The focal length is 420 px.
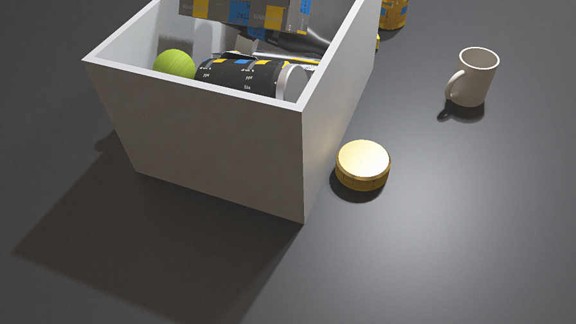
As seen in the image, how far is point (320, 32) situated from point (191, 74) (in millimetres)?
341

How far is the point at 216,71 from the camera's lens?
1.949 feet

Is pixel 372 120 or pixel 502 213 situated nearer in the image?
pixel 502 213

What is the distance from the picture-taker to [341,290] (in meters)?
0.546

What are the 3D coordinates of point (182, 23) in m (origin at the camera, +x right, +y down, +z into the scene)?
(-0.176, -0.230, 0.696)

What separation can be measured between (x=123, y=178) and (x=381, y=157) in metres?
0.418

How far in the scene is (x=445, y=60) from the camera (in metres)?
0.865

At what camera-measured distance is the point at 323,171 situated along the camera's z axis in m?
0.644

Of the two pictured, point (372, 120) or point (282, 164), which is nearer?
point (282, 164)

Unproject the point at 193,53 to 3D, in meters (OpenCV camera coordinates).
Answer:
(-0.169, -0.195, 0.751)

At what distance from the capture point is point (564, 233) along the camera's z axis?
0.588 m

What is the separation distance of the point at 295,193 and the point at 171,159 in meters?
0.200

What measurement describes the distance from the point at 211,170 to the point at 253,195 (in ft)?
0.231

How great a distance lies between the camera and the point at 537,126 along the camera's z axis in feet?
2.384

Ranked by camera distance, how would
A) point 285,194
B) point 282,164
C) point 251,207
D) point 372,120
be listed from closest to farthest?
point 282,164, point 285,194, point 251,207, point 372,120

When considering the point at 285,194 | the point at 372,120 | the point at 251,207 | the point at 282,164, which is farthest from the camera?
the point at 372,120

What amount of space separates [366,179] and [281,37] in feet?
0.905

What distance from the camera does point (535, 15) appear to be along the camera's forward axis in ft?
3.160

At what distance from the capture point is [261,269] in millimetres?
571

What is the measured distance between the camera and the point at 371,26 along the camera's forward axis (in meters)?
0.713

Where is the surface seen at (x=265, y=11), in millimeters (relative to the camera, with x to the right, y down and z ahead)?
(-32, -211, 585)

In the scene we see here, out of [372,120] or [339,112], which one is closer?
[339,112]

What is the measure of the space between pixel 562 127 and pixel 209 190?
608 mm
